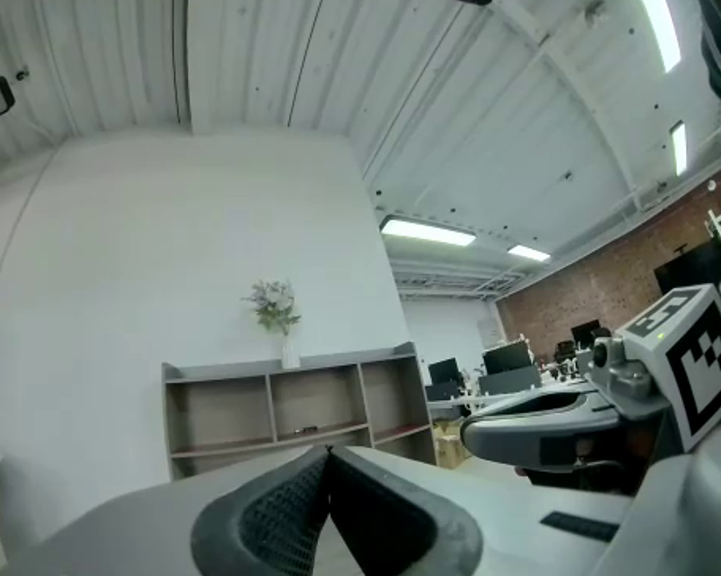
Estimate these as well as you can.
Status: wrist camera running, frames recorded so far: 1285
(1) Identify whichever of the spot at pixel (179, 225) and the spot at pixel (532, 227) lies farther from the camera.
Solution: I'd go with the spot at pixel (532, 227).
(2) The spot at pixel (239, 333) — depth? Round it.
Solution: I'd say 81 cm.
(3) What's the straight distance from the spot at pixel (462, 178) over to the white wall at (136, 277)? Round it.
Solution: Just about 298 cm.
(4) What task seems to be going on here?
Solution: No clear task is under way; the gripper isn't visibly holding anything and is facing a shelf unit in an office.
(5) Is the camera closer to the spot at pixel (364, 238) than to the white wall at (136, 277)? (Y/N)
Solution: N
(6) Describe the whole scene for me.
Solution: A gripper with dark fingertips is in the foreground of an office, with a second device carrying a black and white marker on the right. Ahead is a mostly empty grey shelf unit against a white wall, with a white vase of flowers on top. Farther back on the right are desks with monitors and a brick wall, under a white ribbed ceiling.
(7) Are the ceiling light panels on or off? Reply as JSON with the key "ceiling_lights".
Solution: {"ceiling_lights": "on"}
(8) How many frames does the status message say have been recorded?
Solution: 1285 frames
